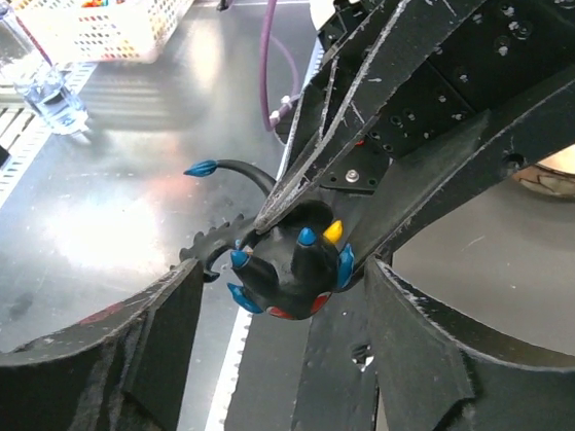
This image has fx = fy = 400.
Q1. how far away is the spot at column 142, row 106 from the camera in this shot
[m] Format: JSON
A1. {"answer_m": 0.555}

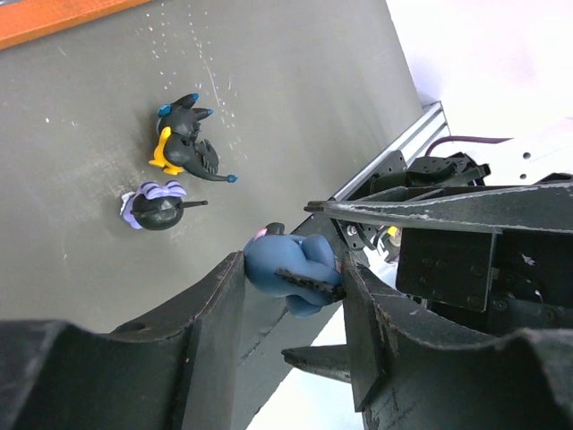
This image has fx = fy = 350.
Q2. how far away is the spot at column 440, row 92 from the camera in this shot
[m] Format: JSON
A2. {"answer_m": 0.684}

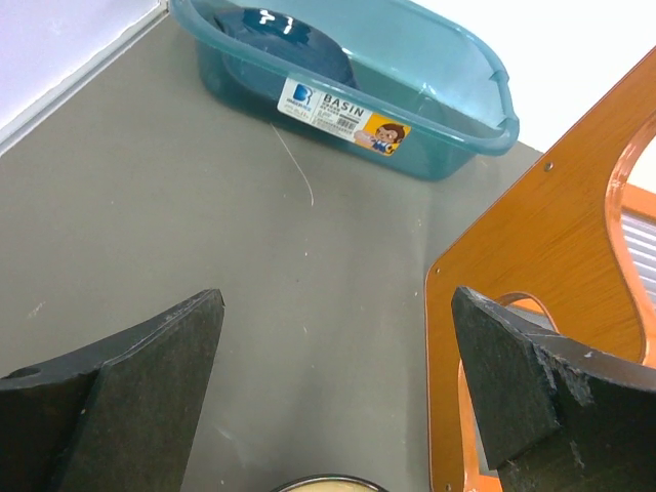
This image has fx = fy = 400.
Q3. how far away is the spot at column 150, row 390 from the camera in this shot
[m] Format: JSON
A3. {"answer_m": 0.094}

